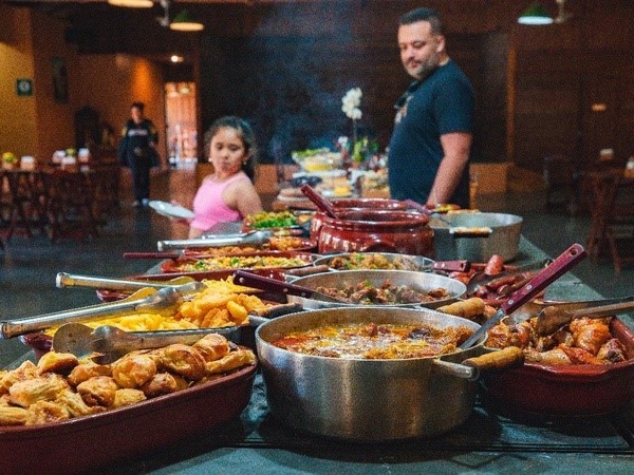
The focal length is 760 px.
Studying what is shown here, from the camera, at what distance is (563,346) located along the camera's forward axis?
128cm

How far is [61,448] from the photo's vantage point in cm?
98

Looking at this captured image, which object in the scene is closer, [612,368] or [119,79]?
[612,368]

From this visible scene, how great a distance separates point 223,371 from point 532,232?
792 centimetres

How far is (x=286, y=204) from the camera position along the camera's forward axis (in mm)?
4365

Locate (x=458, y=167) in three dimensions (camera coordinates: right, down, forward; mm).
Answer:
(583, -290, 3152)

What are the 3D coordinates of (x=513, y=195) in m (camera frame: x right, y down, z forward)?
(3.22, -0.69, 12.54)

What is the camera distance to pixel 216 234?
2.81 meters

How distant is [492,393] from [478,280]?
520mm

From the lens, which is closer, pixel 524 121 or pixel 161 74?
pixel 524 121

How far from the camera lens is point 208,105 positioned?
13.6 metres

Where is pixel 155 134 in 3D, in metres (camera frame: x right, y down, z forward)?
(-2.62, -1.68, 12.46)

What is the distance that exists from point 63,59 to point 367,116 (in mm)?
5705

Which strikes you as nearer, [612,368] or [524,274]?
[612,368]

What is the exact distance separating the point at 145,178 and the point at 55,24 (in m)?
3.81

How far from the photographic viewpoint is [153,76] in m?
18.5

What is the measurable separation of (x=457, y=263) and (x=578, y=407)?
68cm

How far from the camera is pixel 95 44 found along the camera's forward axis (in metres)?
14.5

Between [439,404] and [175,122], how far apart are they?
22.6 m

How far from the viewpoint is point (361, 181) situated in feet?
15.8

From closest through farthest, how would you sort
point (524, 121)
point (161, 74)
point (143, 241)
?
point (143, 241) → point (524, 121) → point (161, 74)

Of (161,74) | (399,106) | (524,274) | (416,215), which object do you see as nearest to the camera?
(524,274)

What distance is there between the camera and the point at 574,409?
3.88 feet
